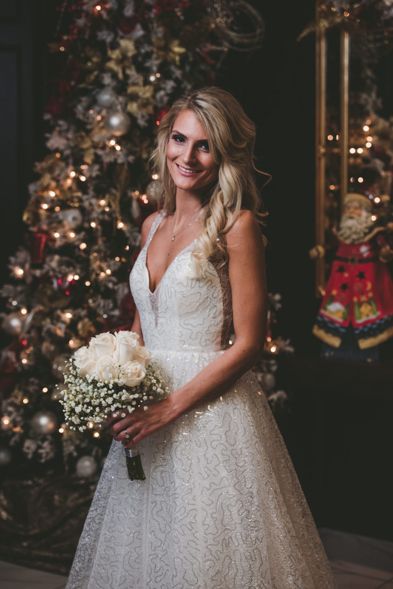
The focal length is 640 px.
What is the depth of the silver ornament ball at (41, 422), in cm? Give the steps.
Edges: (30, 422), (56, 422)
Real span ≈ 13.8 cm
Span in the image = 56 - 30 = 26 px
Depth = focal length · real span / span in the image = 640 · 13.8 / 26 = 339.7 cm
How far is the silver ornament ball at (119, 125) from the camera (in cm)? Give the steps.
Edges: (104, 123), (130, 123)
Real span ≈ 13.0 cm
Span in the image = 130 - 104 = 26 px
Depth = focal length · real span / span in the image = 640 · 13.0 / 26 = 320.0 cm
